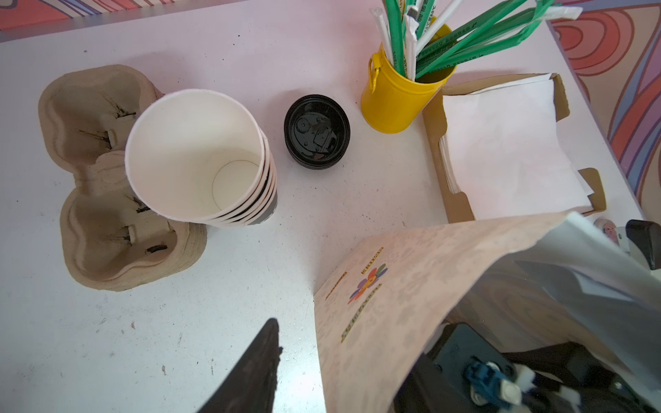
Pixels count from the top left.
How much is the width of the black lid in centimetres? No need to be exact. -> Approx. 9 centimeters
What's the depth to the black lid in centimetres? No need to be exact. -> Approx. 33 centimeters
